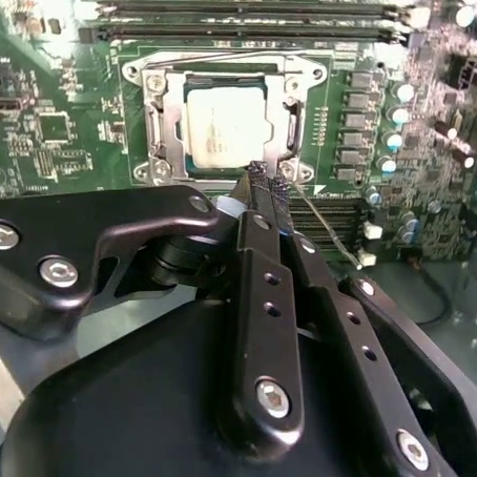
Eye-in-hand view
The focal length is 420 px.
Query: How many metres is the cpu from the camera along each axis? The axes are x right, y down, z forward; give signed x, y, z.
Result: (0.000, -0.050, 0.215)
